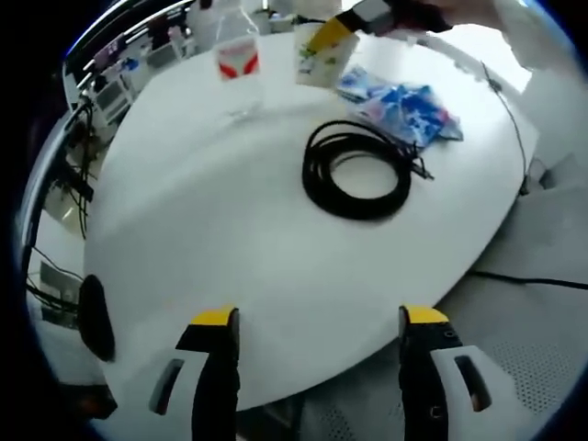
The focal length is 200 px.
**Question:** Point [166, 187] — depth?
**Answer:** Estimated at 173mm.

**Question:** How far from the camera would you say point [421, 254] is?
**Answer:** Maybe 148mm.

**Question:** What's the distance to point [243, 360] from the camera position?
**Answer:** Maybe 110mm.

**Question:** Give an estimate of the distance between point [412, 136] and point [288, 209].
**Answer:** Approximately 167mm.

**Question:** depth from camera for point [427, 339]
**Answer:** It's 69mm away.

**Question:** What's the depth to point [288, 209]?
**Answer:** It's about 163mm away.

